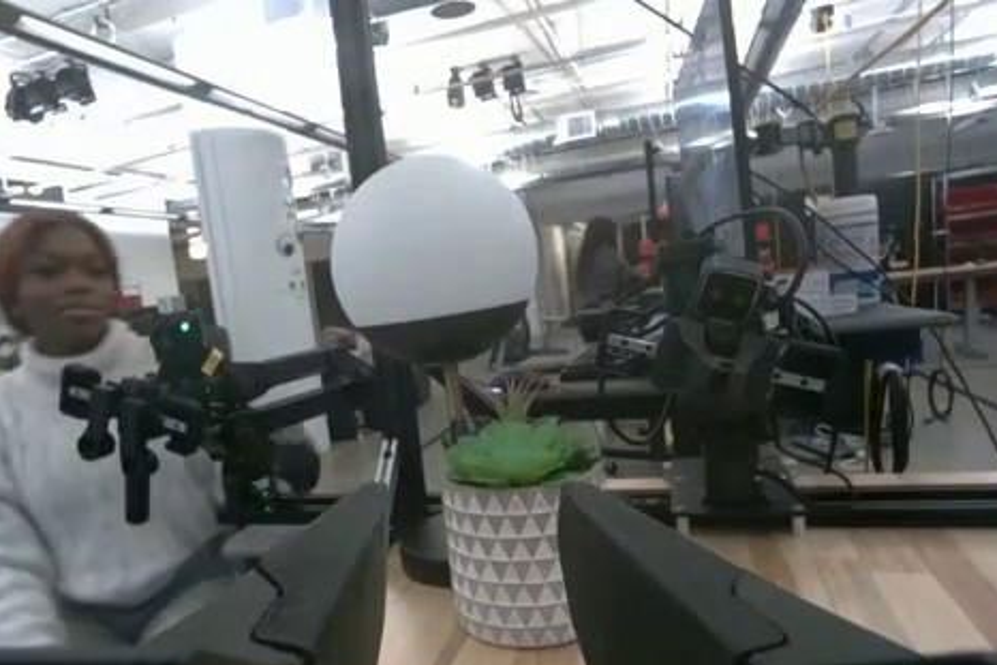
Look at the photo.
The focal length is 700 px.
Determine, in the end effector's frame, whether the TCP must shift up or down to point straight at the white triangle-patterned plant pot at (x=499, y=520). Shift down.
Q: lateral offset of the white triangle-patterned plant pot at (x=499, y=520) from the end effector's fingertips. My estimate is 5.5 centimetres right.
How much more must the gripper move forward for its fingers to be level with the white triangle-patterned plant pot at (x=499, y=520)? 35.3 centimetres forward.
